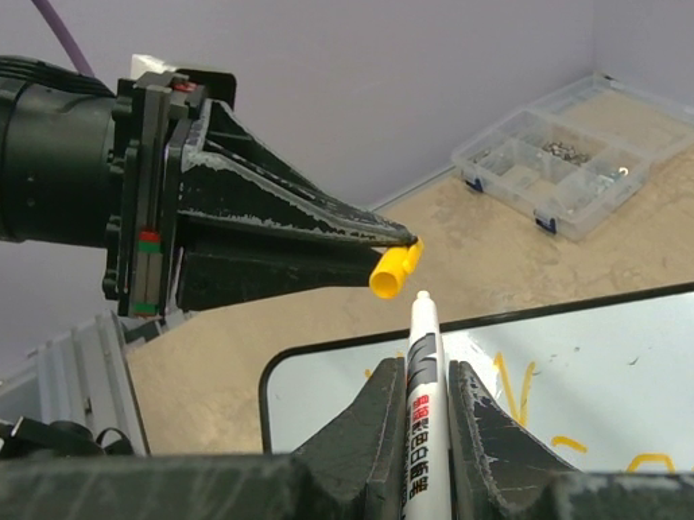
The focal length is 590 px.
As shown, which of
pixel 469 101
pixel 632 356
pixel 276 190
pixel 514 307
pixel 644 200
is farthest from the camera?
pixel 469 101

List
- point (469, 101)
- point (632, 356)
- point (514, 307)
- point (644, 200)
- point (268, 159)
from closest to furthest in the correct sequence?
point (268, 159)
point (632, 356)
point (514, 307)
point (644, 200)
point (469, 101)

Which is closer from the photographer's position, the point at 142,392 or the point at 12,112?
the point at 12,112

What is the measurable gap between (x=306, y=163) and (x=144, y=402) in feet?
1.054

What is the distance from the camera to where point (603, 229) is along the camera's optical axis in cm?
59.6

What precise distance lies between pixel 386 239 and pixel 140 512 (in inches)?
7.16

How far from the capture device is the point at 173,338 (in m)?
0.682

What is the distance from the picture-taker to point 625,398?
29.6 cm

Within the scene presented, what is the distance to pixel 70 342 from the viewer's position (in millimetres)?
721

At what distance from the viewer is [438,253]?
0.648 meters

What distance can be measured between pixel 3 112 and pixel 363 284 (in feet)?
0.427

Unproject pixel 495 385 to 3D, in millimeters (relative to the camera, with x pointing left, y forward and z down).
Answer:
(-84, 320, 71)

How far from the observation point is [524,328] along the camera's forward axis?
1.053 feet

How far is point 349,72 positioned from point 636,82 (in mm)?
399

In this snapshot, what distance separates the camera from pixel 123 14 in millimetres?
572

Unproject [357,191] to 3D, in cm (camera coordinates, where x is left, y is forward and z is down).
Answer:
(-1.7, 78.0, -8.9)

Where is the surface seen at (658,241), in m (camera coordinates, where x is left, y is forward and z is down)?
(-0.319, 0.560, -0.019)

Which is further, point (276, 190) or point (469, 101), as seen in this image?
point (469, 101)

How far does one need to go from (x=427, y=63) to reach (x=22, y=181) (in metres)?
0.591

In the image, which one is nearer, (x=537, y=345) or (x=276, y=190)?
(x=276, y=190)

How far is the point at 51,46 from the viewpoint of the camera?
565 mm

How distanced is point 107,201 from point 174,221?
32mm

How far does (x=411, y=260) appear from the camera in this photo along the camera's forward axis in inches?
8.15
